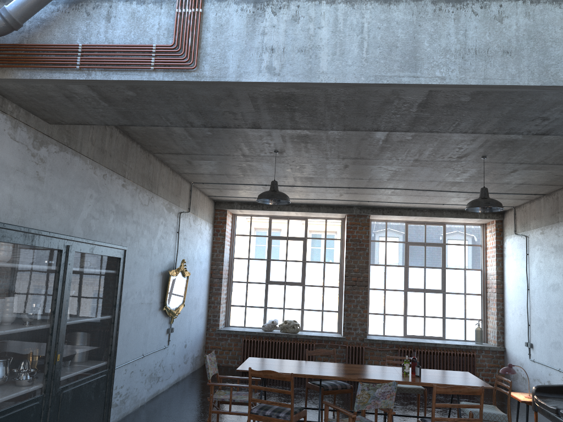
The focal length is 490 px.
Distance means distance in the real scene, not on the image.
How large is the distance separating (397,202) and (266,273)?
3791mm

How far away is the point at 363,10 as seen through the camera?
354cm

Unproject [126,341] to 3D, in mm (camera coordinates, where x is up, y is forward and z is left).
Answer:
(-1849, 6905, 2192)

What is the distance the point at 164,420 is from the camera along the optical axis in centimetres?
686

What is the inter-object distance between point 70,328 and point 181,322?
542 cm

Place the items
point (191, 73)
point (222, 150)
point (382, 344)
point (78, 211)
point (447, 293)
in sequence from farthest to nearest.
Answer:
point (447, 293) → point (382, 344) → point (222, 150) → point (78, 211) → point (191, 73)

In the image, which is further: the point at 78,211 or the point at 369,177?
the point at 369,177

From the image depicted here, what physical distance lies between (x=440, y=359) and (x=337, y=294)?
280cm

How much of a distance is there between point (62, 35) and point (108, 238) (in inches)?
119

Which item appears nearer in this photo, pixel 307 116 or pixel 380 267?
pixel 307 116

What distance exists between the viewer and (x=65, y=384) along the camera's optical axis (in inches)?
166

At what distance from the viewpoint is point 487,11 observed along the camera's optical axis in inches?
136

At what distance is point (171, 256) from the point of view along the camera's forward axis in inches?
345

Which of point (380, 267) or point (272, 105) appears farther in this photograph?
point (380, 267)

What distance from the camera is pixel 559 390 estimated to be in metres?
6.97

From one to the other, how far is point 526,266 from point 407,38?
7867mm

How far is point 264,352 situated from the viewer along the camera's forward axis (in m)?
11.2

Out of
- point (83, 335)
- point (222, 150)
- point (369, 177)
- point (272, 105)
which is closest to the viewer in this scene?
point (272, 105)

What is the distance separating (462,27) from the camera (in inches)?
136

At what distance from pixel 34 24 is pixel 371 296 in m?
9.99

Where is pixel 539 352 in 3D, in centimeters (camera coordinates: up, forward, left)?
(-265, 914, -484)

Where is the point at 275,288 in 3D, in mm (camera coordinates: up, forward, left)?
(-1972, 12359, 160)

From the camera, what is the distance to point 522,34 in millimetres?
3410
